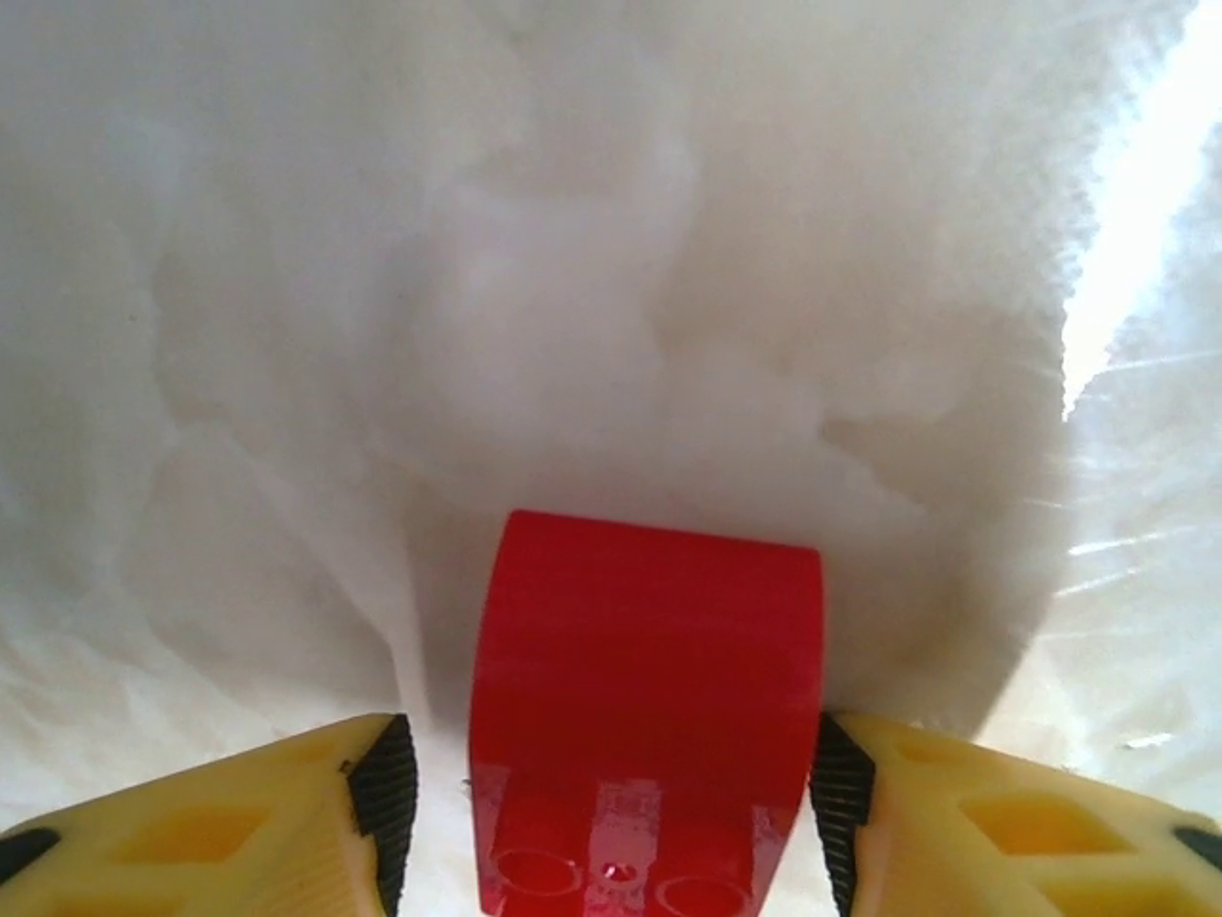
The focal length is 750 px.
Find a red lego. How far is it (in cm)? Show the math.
Pixel: (652, 660)
Opposite edges: (473, 709), (814, 749)
Size in pixels = sqrt((814 - 473)**2 + (749 - 709)**2) = 343 px
Real size ~ 3.2 cm
Distance from the camera = focal length * real size / size in pixels = 750 * 3.2 / 343 = 7.0 cm
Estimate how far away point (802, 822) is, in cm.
10.3
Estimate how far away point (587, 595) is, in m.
0.071
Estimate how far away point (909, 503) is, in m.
0.071
